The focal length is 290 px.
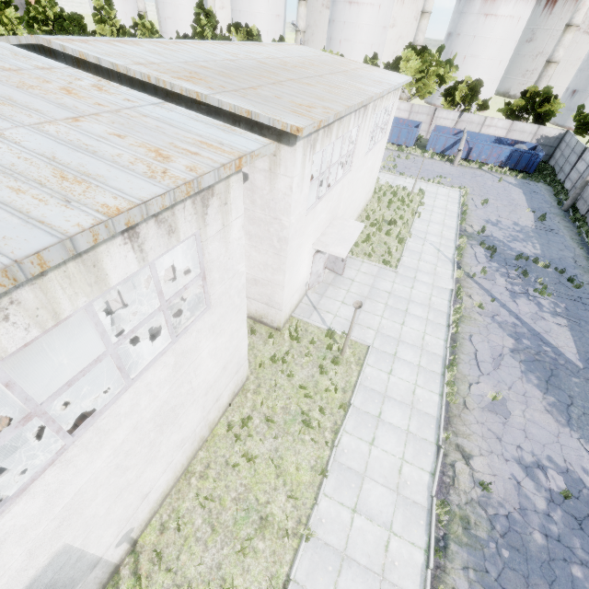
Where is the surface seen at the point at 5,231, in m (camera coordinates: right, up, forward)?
(-2.76, 0.60, 2.80)

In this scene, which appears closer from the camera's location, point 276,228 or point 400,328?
point 276,228

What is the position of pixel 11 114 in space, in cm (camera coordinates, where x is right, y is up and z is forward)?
(-441, 280, 459)

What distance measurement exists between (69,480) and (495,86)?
82.9 m

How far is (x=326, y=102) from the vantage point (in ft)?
30.3

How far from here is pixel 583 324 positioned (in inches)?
589

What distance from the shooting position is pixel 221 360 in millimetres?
8195

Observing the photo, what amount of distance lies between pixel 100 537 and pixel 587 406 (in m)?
16.2

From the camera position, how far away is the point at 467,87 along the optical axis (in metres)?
36.2

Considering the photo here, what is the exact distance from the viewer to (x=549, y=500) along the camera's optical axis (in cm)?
888

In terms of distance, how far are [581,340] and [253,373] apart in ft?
51.1

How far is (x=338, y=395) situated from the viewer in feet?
35.6

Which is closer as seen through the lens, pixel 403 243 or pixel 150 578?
pixel 150 578

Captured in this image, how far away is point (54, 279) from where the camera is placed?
3.31 metres

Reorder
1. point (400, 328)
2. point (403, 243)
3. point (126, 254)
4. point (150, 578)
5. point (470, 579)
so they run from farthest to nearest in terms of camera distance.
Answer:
point (403, 243) > point (400, 328) > point (470, 579) > point (150, 578) > point (126, 254)

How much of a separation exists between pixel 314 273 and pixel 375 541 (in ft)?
33.2

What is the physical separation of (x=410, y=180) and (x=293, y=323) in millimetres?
22084

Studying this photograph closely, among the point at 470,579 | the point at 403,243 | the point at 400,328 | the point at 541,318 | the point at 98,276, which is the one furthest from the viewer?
the point at 403,243

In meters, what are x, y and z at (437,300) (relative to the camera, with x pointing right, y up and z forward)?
(7.46, -0.31, 15.34)

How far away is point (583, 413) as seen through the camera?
1117 centimetres

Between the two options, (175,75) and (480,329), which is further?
(480,329)

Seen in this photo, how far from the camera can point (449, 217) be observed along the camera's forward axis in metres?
22.9

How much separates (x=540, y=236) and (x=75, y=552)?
1149 inches
